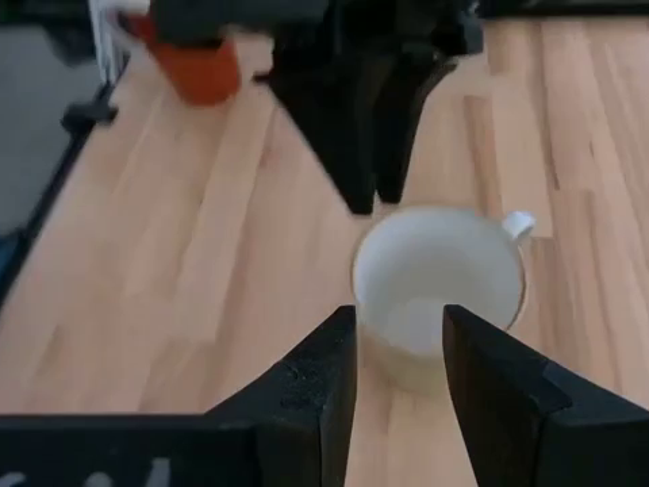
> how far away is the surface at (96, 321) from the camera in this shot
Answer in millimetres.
380 mm
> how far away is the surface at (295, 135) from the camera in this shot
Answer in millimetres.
460 mm
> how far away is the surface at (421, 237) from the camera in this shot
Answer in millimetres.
253 mm
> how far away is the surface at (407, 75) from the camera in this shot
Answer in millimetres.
215 mm
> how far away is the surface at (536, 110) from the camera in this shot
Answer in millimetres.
434 mm
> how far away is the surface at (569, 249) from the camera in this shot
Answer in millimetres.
351 mm
